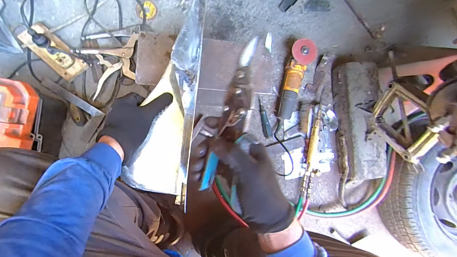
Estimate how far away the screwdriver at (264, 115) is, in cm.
74.6
